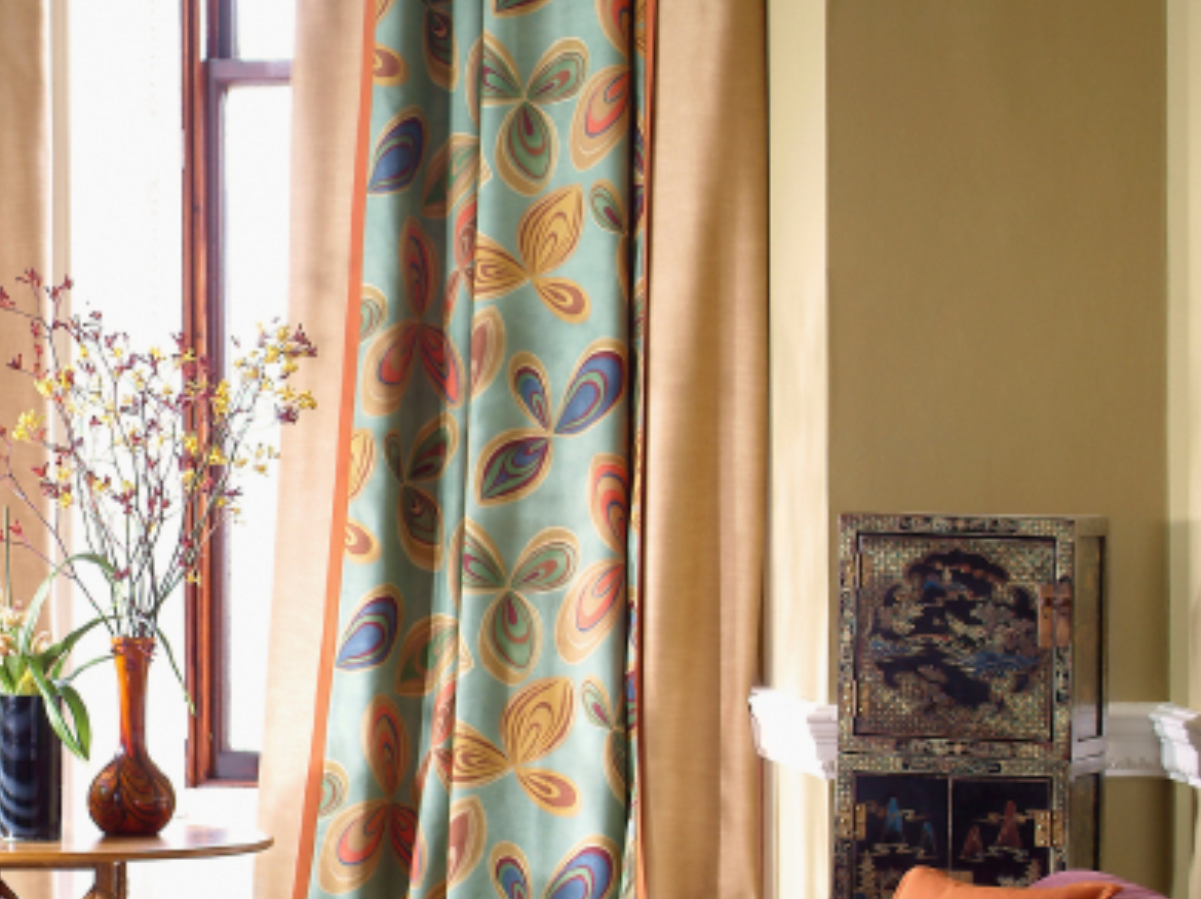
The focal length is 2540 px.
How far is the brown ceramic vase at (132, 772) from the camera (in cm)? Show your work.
Opposite edges: (132, 636), (130, 837)
Physical size ~ 35.9 cm
Apparent size = sqrt((132 - 130)**2 + (837 - 636)**2) = 201 px
Depth = focal length * physical size / apparent size = 2540 * 35.9 / 201 = 453.7 cm
